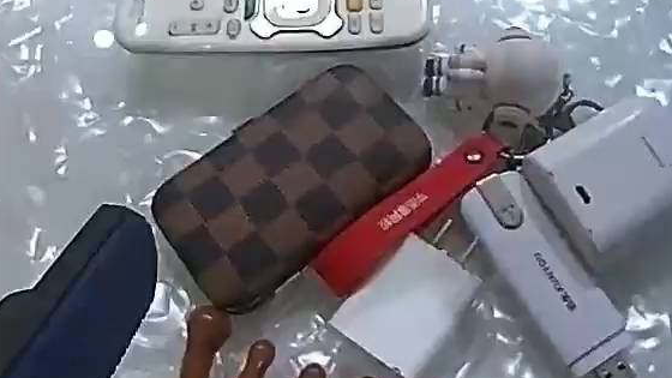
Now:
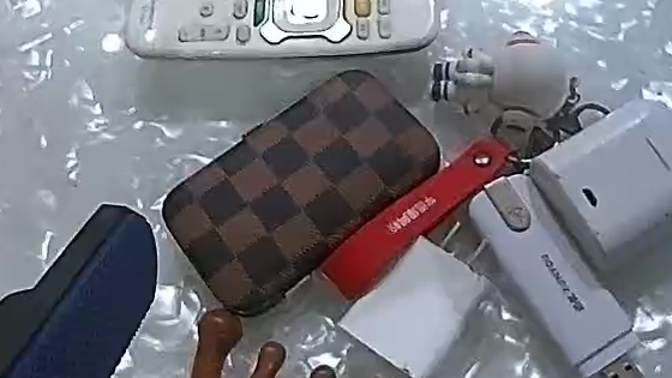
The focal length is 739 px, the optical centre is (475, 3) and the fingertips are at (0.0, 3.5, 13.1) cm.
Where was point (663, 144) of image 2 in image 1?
[657, 141]
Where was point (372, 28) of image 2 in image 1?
[364, 23]
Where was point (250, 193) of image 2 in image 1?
[239, 189]
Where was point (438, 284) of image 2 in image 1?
[430, 282]
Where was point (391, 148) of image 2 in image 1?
[383, 144]
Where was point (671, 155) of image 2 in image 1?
[665, 152]
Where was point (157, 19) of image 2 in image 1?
[148, 13]
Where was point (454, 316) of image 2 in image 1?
[446, 314]
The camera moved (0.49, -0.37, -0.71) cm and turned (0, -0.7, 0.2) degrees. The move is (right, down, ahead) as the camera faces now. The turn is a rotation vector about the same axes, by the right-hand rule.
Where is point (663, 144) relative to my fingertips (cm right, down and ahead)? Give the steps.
Same point in image 1: (657, 141)
Lens distortion: small
Without the rotation = (657, 141) rotated by (0, 0.7, -0.2) degrees = (667, 141)
Parallax in x = 667 - 663 = 4 px, too small to triangulate
Depth ≈ 28.1 cm
Right of the camera ≈ 7.4 cm
Down from the camera ≈ 5.6 cm
From the fingertips = (right, down, depth) - fingertips = (7.4, 5.6, 28.1) - (0.0, 3.5, 13.1) = (7.4, 2.1, 15.0) cm
Is that point where the fingertips would close? no
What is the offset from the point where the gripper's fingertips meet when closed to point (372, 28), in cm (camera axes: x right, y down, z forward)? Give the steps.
Same point in image 1: (364, 23)
Lens distortion: small
Without the rotation = (364, 23) rotated by (0, 0.7, -0.2) degrees = (373, 23)
Parallax in y = 23 - 28 = -5 px, too small to triangulate
Depth ≈ 31.5 cm
Right of the camera = (x - centre x) × depth / focal length = (372 - 475) × 31.5 / 739 = -4.4 cm
Down from the camera = (y - centre y) × depth / focal length = (28 - 3) × 31.5 / 739 = 1.1 cm
From the fingertips = (right, down, depth) - fingertips = (-4.4, 1.1, 31.5) - (0.0, 3.5, 13.1) = (-4.4, -2.4, 18.4) cm
Is that point where the fingertips would close? no
